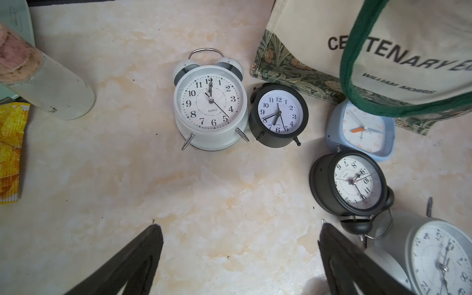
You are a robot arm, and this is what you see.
Is the black clock @ 279,111 leftward or rightward of the gripper?

Right.

Need to align with the white alarm clock @ 210,97: what's my horizontal and vertical correction?

Left by 38 mm; up by 35 mm.

End effector frame, image vertical: up or down toward the black clock @ 279,111?

Up.

How far must I push the gripper forward so the fingertips line up with the black clock @ 279,111?

Around 185 mm.

remaining fingertip advance to the white alarm clock @ 210,97?

Around 169 mm.

